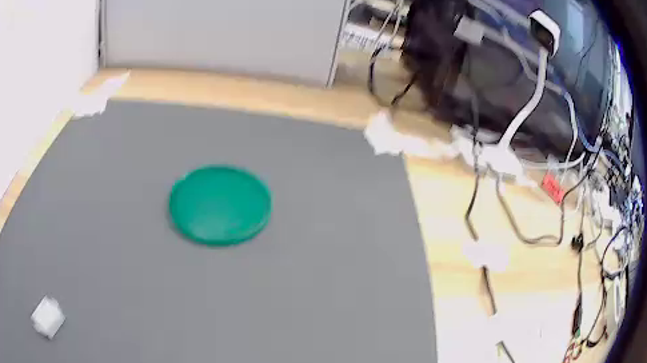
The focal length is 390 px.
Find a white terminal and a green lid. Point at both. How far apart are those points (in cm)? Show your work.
White terminal: pixel (47, 316), depth ≈ 19.7 cm
Green lid: pixel (222, 207), depth ≈ 31.2 cm
Difference across the image ≈ 13.9 cm
Depth difference = 31.2 − 19.7 = 11.5 cm
Straight-line distance = √(difference across the image² + depth difference²) = √(13.9² + 11.5²) = 18.0 cm
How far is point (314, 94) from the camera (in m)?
0.479
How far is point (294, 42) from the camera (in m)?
0.456
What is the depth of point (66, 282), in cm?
24.1
